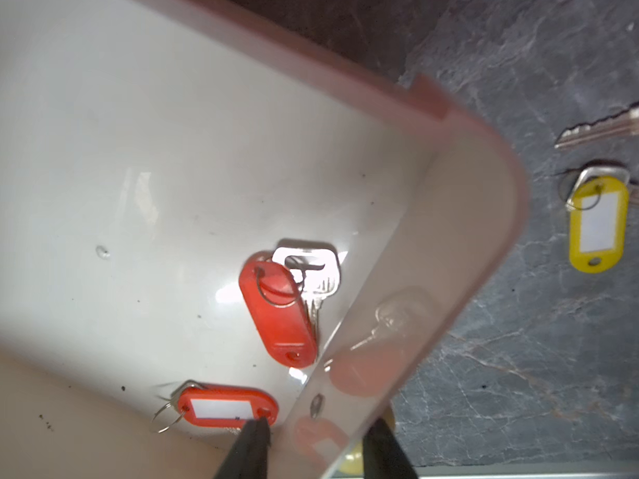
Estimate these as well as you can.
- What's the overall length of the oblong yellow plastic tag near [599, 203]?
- Looks like 4.8 cm.
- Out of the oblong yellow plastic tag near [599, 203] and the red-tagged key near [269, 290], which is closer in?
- That would be the red-tagged key.
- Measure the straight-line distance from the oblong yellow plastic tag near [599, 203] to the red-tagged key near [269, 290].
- Best guess: 15.9 cm.
